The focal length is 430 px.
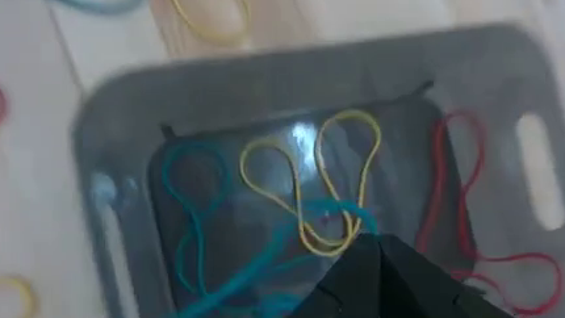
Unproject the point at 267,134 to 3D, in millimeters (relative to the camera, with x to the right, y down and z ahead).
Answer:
(-7, -13, 236)

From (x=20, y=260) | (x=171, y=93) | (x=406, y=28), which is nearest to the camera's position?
(x=171, y=93)

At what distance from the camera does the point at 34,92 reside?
0.224m

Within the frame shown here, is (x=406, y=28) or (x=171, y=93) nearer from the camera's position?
(x=171, y=93)

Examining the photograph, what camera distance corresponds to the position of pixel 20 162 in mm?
219

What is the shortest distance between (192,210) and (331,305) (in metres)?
0.167

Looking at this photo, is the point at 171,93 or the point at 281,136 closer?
the point at 171,93

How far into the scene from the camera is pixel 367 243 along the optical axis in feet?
0.317

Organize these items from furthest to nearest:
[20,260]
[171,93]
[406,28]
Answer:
[406,28] → [20,260] → [171,93]

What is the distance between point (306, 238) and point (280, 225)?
0.016 m

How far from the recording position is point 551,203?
0.870 feet

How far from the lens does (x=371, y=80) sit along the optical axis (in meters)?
0.211

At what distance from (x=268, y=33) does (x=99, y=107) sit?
0.401 feet

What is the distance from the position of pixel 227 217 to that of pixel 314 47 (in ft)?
0.349

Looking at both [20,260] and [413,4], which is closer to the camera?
[20,260]

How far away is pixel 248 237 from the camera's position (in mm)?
228

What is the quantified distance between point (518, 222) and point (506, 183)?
0.073ft

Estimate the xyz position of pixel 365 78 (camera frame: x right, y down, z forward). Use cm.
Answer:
(4.1, -3.9, 20.7)

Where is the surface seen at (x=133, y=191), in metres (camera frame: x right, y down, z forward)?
(-0.074, 0.017, 0.225)

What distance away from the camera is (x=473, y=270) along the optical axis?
24.2 cm

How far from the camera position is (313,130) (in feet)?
0.790

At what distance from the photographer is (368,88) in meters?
0.225

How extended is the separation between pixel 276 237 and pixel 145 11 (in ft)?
0.454
